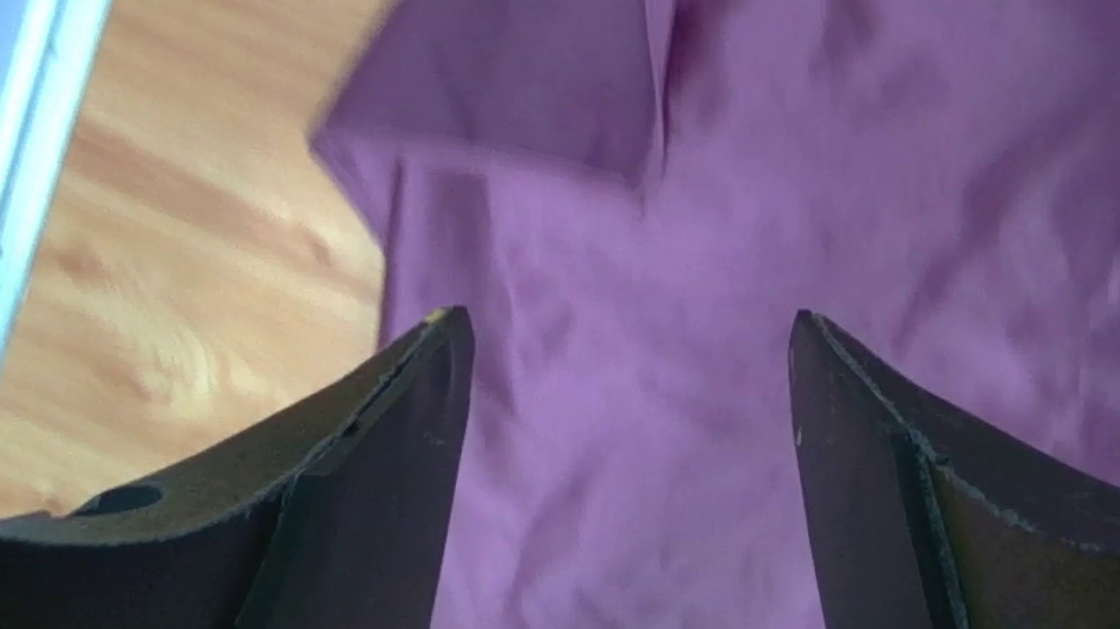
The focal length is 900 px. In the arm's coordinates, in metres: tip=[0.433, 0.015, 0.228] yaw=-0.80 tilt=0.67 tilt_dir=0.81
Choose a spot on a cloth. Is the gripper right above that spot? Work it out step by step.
Cloth: pixel (921, 43)
Spot straight below the gripper: (648, 155)
Gap right in the picture ≈ 0.105 m
Gap up in the picture ≈ 0.045 m
Picture right, in the arm's axes = (cos(yaw), sin(yaw)) = (cos(-0.80), sin(-0.80)) = (0.697, -0.717)
Picture up, in the arm's axes = (-sin(yaw), cos(yaw)) = (0.717, 0.697)
Move = gap right · picture right + gap up · picture up = 0.105 · (0.697, -0.717) + 0.045 · (0.717, 0.697) = (0.105, -0.044) m
Target = tip + move = (0.433, 0.015) + (0.105, -0.044) = (0.538, -0.029) m
Length of the move = √(0.105² + (-0.044)²) = 0.114 m
Lined up (within 0.02 m)? 0.114 ≥ 0.02, so no
